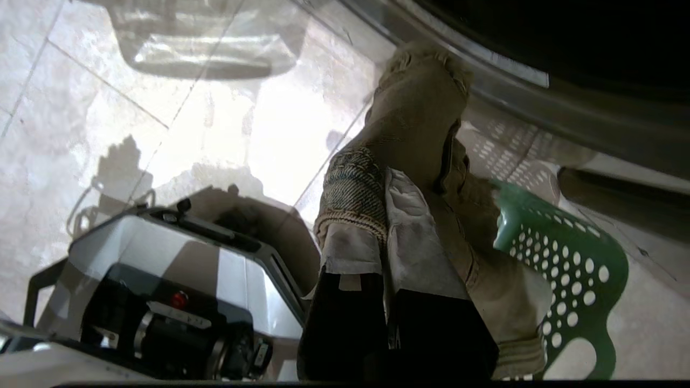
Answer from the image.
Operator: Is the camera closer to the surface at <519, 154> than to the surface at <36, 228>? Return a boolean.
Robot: True
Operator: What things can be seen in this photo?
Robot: A brown garment, gripper fingers, a green basket with holes, a white and black machine, a tiled floor and part of a large round opening are in view.
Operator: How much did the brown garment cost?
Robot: The photo can't show that.
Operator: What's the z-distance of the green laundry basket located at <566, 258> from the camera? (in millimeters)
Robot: 567
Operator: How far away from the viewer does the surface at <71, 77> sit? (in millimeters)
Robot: 805
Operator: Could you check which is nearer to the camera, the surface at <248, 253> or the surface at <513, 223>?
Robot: surface at <248, 253>
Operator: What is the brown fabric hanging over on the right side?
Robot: It is hanging over a green basket with holes in it.
